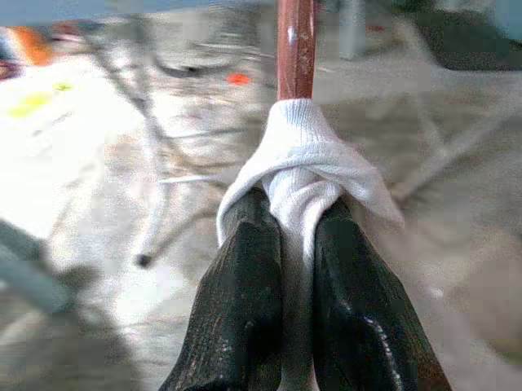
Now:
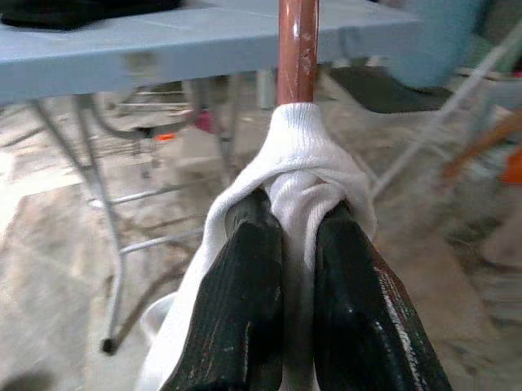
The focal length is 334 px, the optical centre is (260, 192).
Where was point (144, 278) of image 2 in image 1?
[186, 209]
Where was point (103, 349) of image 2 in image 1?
[140, 263]
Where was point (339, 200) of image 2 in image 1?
on the gripper
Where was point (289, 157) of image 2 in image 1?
moved
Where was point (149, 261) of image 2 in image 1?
[192, 196]
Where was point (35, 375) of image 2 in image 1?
[90, 269]
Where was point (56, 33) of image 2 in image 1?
out of view
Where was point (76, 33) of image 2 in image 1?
out of view
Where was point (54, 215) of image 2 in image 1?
[128, 142]
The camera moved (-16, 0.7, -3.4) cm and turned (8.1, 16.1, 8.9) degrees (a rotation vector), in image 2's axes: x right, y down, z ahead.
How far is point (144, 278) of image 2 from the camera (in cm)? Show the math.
Match in image 1: (186, 209)
Lens distortion: small
Corrected for the turn = (186, 209) rotated by (-8.1, -16.1, -8.9) degrees = (84, 283)
Parallax in x = 84 - 144 = -60 px
Pixels from centre = 84 - 260 = -176 px
Depth = (focal length * move right - pixels from centre * move ahead) / parallax = (334 * (-16) - (-176) * (-3.4)) / (-60) = (-5344 - 598.4) / (-60) = -5942.4 / (-60) = 99.0 cm
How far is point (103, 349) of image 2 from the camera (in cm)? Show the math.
Match in image 1: (140, 263)
Lens distortion: small
Corrected for the turn = (140, 263) rotated by (-8.1, -16.1, -8.9) degrees = (29, 361)
Parallax in x = 29 - 103 = -74 px
Pixels from centre = 29 - 260 = -231 px
Depth = (focal length * move right - pixels from centre * move ahead) / parallax = (334 * (-16) - (-231) * (-3.4)) / (-74) = (-5344 - 785.4) / (-74) = -6129.4 / (-74) = 82.8 cm
